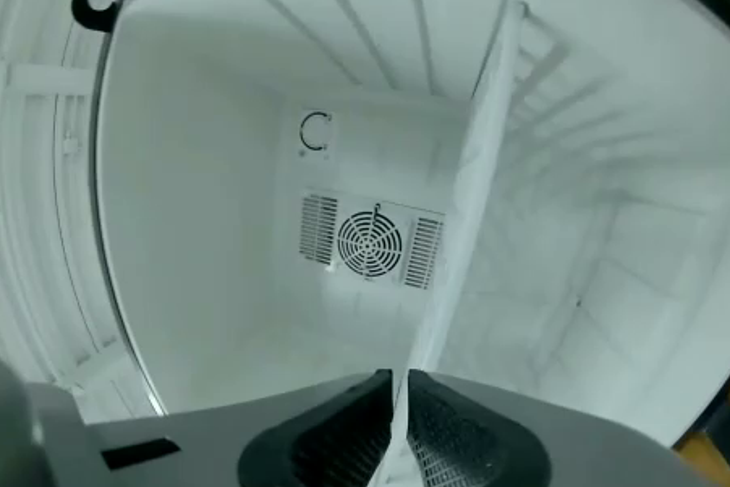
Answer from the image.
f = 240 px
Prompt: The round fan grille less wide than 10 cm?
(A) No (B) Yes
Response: B

